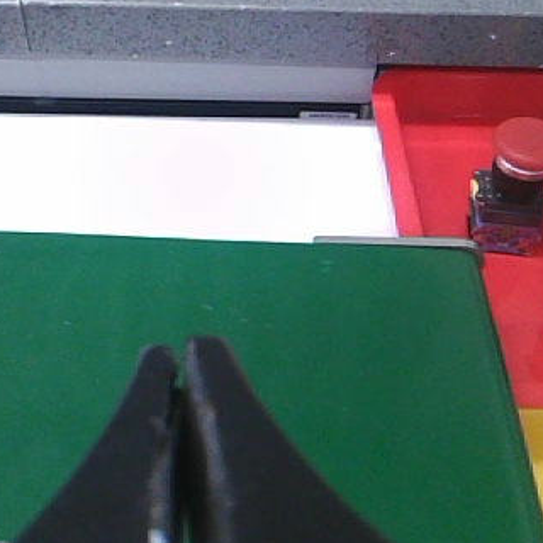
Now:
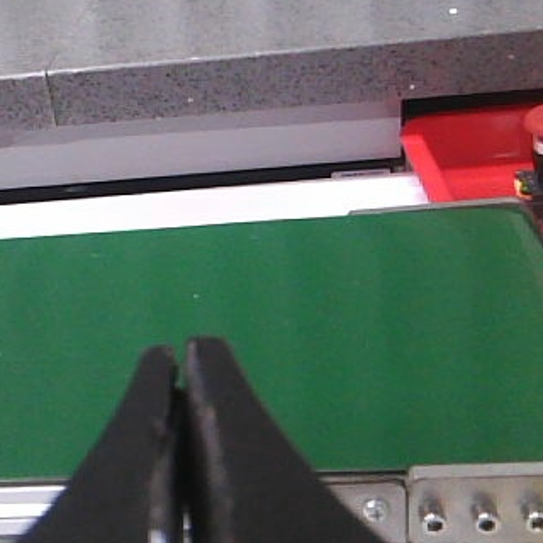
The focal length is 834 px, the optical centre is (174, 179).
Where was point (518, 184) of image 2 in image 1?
[475, 185]
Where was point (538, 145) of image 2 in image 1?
[500, 161]
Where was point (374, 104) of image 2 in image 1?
[351, 62]
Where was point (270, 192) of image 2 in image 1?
[238, 130]
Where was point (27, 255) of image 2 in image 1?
[6, 256]
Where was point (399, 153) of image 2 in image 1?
[368, 104]
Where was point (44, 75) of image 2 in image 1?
[19, 4]
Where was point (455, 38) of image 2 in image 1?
[442, 13]
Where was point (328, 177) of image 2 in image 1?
[296, 117]
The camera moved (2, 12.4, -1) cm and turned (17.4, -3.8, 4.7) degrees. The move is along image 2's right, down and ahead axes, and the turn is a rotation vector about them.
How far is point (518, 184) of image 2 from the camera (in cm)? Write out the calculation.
Match in image 1: (475, 185)
Lens distortion: small
Corrected for the turn = (475, 185) rotated by (-17.4, 3.8, -4.7) degrees = (565, 421)
Shift in y = 421 − 184 = 237 px
Pixels from centre = 421 − 179 = 242 px
Depth = (focal length × move down − pixels from centre × move ahead) / shift = (834 × 12.4 − 242 × (-1)) / 237 = (10341.6 − (-242)) / 237 = 10583.6 / 237 = 44.7 cm
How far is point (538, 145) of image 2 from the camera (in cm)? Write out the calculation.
Match in image 1: (500, 161)
Lens distortion: small
Corrected for the turn = (500, 161) rotated by (-17.4, 3.8, -4.7) degrees = (587, 392)
Shift in y = 392 − 145 = 247 px
Pixels from centre = 392 − 179 = 213 px
Depth = (focal length × move down − pixels from centre × move ahead) / shift = (834 × 12.4 − 213 × (-1)) / 247 = (10341.6 − (-213)) / 247 = 10554.6 / 247 = 42.7 cm
